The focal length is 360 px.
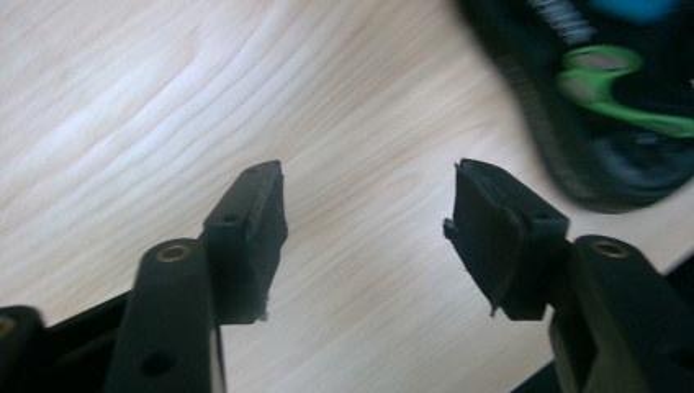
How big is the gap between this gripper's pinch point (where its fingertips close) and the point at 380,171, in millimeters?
85

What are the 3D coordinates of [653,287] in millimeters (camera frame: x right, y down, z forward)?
(54, 16, 63)

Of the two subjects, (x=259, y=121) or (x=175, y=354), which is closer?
(x=175, y=354)

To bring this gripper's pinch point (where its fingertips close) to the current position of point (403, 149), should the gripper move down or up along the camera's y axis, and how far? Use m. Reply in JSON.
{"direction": "up", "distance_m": 0.021}

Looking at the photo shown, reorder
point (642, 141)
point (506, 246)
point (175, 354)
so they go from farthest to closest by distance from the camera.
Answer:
point (642, 141) → point (506, 246) → point (175, 354)

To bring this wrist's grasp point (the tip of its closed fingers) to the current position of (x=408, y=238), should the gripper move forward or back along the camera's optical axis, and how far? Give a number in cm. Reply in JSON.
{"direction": "forward", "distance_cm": 8.5}

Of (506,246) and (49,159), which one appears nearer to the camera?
(506,246)

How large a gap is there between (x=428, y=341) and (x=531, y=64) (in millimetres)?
155

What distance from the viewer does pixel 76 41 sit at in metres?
0.184

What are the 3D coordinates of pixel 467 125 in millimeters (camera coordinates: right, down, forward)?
(65, -39, 193)

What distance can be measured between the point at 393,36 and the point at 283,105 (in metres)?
0.069

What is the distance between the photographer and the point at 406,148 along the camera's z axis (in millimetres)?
192

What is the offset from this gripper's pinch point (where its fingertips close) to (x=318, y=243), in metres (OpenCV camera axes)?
(-0.020, 0.029, 0.083)

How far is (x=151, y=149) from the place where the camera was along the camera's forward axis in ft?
0.612

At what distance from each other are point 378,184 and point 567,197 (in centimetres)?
10.5

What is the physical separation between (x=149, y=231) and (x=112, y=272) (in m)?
0.030

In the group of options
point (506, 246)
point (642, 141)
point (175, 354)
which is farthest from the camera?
point (642, 141)

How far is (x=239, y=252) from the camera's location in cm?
7.8

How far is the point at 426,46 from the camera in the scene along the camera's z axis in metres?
0.191

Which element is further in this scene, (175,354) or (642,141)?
(642,141)

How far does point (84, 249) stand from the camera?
18.6 cm

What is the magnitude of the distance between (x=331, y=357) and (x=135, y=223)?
0.417 feet

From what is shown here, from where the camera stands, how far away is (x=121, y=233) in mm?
187

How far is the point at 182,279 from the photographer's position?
2.67 inches

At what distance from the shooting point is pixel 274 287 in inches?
7.50

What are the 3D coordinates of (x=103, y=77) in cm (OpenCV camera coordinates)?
(-12.8, -6.3, 18.5)

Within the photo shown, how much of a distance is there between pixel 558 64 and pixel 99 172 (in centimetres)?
24.2
